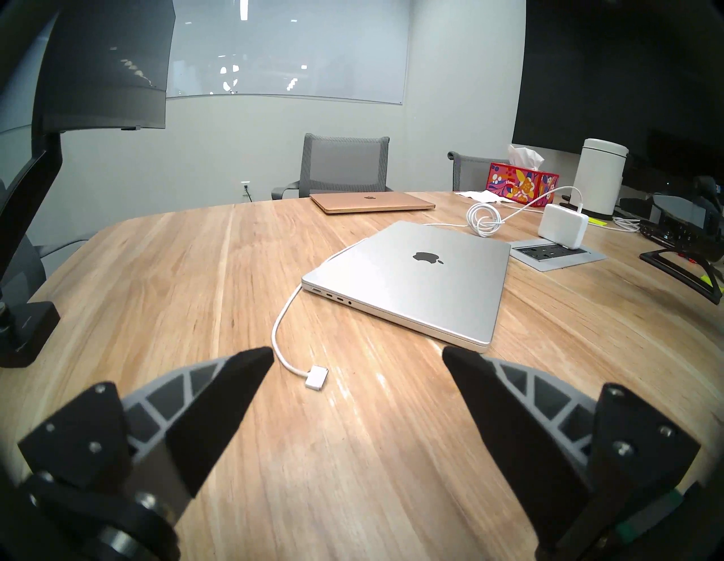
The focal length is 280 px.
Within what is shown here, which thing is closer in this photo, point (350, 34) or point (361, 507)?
point (361, 507)

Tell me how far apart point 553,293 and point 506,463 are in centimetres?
37.0

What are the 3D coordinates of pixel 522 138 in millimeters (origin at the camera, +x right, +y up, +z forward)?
(804, 693, 1249)

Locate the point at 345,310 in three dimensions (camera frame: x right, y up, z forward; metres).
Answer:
(-0.017, -0.035, 0.307)

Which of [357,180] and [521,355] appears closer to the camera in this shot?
[521,355]

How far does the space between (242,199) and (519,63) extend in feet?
7.216

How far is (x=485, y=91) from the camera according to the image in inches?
64.55

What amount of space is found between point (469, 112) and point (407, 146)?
791 millimetres

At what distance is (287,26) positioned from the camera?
1.769 m

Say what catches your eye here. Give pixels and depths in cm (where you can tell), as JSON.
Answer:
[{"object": "port", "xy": [315, 290], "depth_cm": 32.5}, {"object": "MacBook", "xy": [415, 274], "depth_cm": 35.4}, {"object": "charging cable", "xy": [275, 332]}]

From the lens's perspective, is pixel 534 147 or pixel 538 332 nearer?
pixel 538 332

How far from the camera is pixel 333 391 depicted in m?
0.210

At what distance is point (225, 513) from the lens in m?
0.127

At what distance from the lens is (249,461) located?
0.514 feet

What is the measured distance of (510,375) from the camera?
8.3 centimetres

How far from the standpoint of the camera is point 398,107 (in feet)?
7.830

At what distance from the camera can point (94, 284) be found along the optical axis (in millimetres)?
328

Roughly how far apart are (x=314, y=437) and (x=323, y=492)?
1.45 inches
